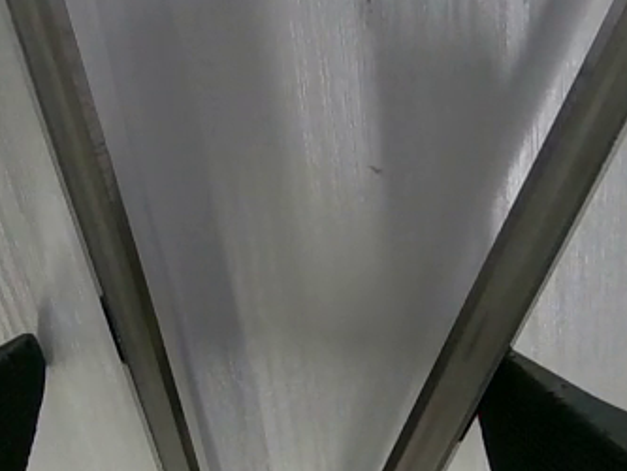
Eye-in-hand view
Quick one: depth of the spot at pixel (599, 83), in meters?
0.135

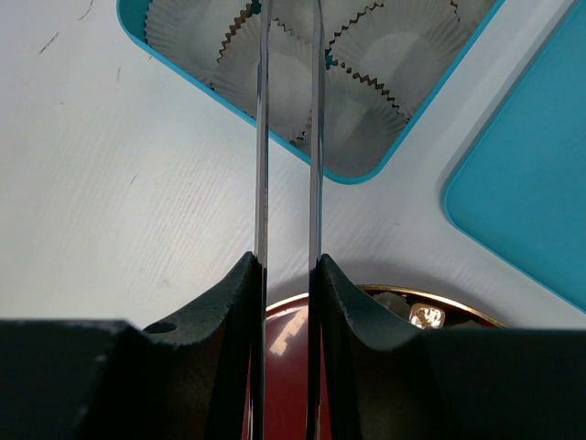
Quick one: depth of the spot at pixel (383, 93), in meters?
0.212

